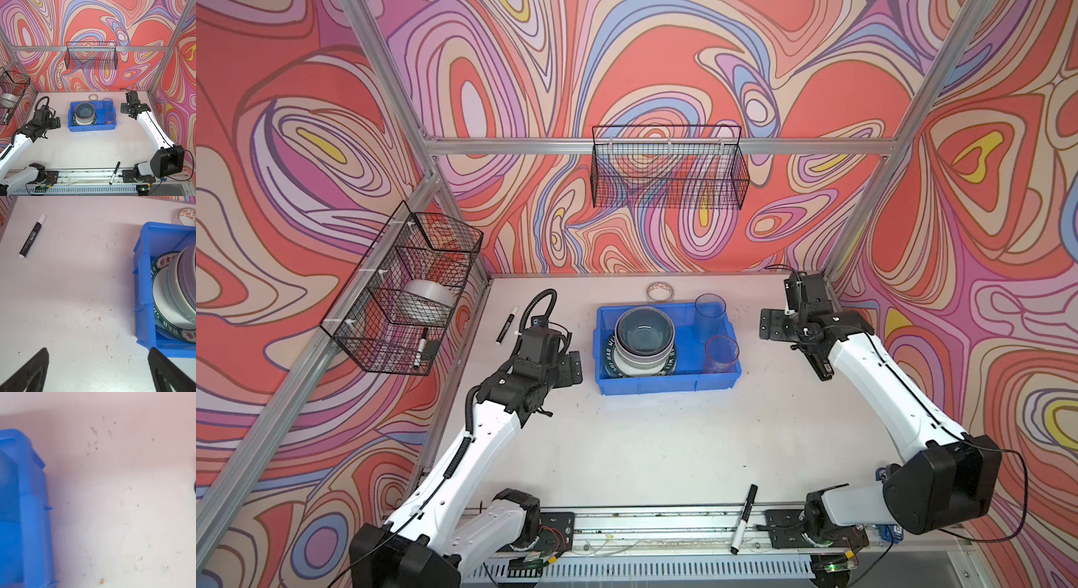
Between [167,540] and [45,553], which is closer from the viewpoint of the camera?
[45,553]

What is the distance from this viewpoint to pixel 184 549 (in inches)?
11.16

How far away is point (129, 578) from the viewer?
0.285 metres

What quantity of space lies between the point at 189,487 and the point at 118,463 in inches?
4.82

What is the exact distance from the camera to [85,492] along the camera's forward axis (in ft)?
1.072

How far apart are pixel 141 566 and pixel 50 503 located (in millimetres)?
164

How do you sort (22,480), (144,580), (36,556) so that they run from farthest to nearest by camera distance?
(144,580)
(22,480)
(36,556)

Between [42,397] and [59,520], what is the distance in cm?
20.8

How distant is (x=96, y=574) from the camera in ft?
0.964

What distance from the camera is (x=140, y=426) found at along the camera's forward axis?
34.5 cm

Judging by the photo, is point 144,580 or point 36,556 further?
point 144,580

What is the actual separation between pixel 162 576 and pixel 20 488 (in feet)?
0.710

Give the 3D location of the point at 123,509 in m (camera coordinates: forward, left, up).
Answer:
(0.312, -0.042, -0.029)

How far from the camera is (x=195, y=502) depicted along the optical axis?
0.298 meters

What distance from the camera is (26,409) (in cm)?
37.8

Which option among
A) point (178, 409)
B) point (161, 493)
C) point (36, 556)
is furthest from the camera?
point (178, 409)

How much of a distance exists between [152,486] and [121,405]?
151 mm

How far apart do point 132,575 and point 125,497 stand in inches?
4.35

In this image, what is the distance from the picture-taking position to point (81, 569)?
0.298 m

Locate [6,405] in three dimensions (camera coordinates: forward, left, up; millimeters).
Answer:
(385, 151, 136)

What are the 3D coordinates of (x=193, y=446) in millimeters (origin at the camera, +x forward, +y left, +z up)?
(322, -165, 70)

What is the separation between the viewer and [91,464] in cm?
33.8

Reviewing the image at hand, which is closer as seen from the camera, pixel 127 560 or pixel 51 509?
pixel 127 560
